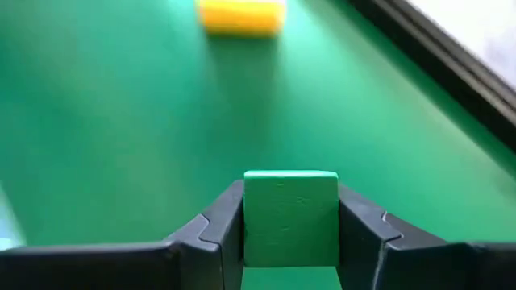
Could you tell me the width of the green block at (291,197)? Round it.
About 3 cm across.
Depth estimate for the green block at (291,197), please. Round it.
Depth: 8 cm.
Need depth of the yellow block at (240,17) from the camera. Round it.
Around 20 cm.
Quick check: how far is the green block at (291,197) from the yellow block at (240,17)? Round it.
Around 17 cm, point to point.
